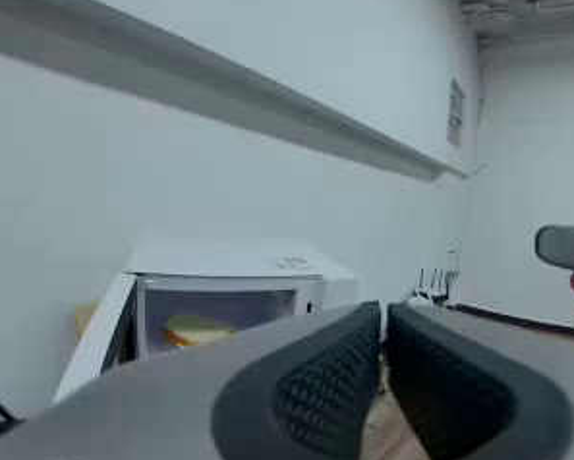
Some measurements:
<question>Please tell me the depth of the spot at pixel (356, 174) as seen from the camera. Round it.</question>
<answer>Estimated at 1.58 metres.</answer>
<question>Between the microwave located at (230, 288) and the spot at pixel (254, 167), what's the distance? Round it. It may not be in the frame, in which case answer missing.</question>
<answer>roughly 0.67 metres</answer>
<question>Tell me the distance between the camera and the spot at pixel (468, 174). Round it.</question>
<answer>2.53 metres from the camera.</answer>
